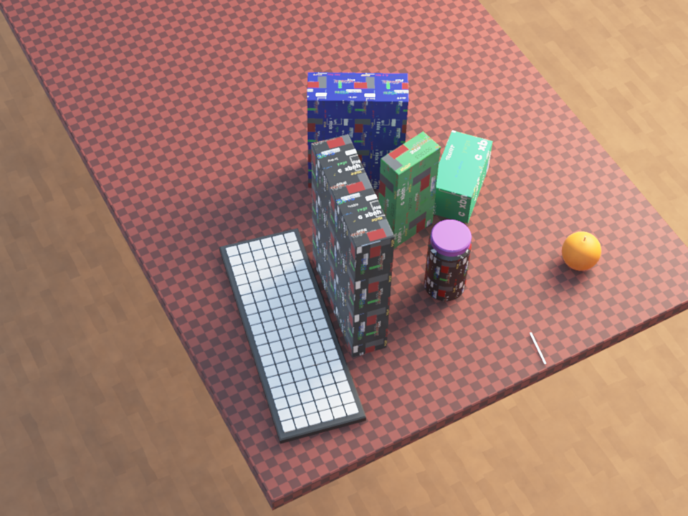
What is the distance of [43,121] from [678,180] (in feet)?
5.152

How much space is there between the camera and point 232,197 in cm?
213.1

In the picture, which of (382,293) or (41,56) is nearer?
(382,293)

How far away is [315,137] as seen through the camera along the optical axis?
2.039 meters

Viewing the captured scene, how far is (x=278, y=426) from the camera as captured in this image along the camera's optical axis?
1872mm

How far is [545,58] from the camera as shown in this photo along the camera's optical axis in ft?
11.112

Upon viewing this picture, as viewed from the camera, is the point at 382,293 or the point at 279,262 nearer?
the point at 382,293

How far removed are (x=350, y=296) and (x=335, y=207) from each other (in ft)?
0.459

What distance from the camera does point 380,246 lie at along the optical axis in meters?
1.744

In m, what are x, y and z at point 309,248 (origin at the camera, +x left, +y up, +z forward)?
(0.055, 0.015, 2.073)

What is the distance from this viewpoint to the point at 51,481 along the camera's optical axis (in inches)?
105.25

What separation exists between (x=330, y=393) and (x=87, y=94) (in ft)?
2.418

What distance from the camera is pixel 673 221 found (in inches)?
121.37

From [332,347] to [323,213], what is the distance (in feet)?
0.688

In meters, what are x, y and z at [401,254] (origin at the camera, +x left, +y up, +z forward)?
(-0.092, 0.005, 2.068)

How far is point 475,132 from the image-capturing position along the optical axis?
7.278 feet

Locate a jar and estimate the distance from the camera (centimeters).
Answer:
[447, 260], 192.2 centimeters

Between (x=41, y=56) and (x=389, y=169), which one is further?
(x=41, y=56)
